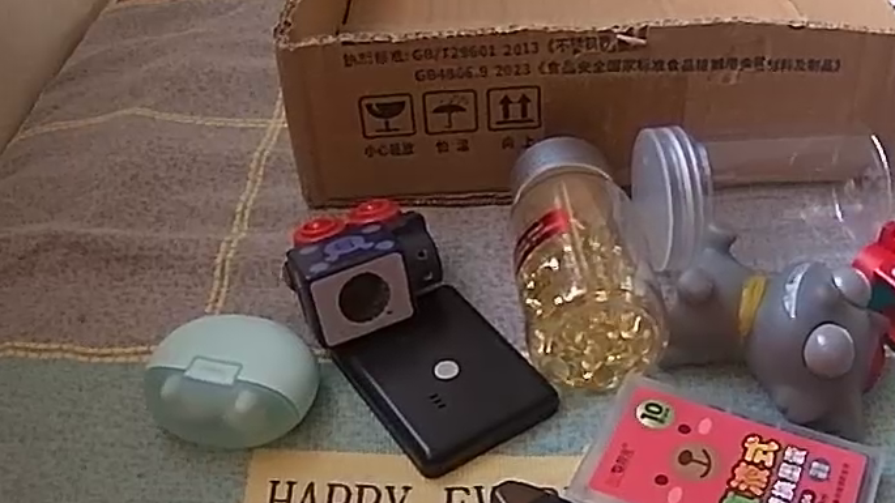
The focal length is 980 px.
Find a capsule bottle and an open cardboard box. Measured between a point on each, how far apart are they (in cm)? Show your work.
Capsule bottle: pixel (587, 276), depth ~ 30.5 cm
Open cardboard box: pixel (600, 67), depth ~ 35.5 cm
Difference in the image plane ~ 8.2 cm
Depth difference = 35.5 - 30.5 = 5.0 cm
Total distance = sqrt(difference in the image plane**2 + depth difference**2) = sqrt(8.2**2 + 5.0**2) = 9.6 cm
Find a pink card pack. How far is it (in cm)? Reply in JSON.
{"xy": [731, 485], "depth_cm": 28.3}
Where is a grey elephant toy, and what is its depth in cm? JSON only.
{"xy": [809, 328], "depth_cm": 29.3}
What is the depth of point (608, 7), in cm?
49.6
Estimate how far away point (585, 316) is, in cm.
30.6
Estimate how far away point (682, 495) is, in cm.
28.0
